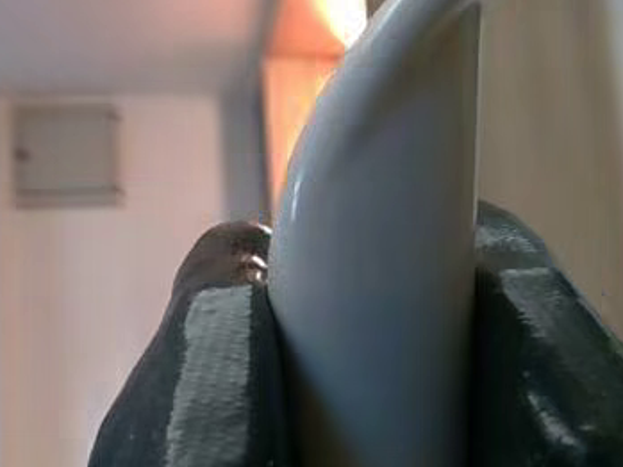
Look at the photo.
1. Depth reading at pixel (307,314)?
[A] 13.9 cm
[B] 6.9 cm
[B]
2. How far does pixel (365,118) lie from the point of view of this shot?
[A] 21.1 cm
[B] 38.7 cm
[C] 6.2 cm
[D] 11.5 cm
[C]
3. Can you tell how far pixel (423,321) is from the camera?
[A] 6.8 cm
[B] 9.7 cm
[A]
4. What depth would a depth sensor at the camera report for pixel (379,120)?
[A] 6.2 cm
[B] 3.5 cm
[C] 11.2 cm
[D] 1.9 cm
[A]
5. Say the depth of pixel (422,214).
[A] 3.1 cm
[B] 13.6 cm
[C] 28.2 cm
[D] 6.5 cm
[D]
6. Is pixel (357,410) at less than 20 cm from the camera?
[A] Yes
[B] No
[A]
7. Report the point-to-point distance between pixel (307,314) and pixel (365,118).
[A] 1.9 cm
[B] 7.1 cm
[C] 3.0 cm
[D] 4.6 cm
[A]
